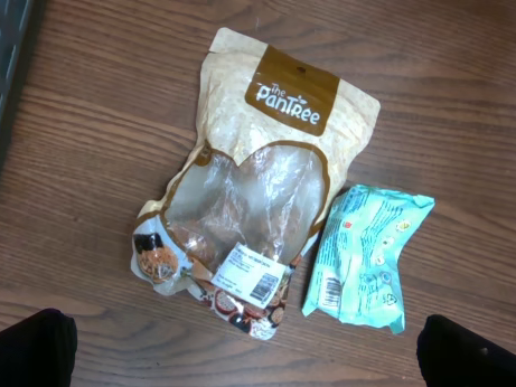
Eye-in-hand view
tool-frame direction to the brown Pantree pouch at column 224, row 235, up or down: down
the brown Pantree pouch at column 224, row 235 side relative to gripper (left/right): left
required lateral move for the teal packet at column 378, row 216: right
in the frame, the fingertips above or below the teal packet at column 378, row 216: below
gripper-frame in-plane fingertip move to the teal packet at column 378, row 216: right 11 centimetres / down 6 centimetres
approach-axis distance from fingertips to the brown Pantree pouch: 17 centimetres
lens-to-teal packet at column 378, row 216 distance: 29 centimetres
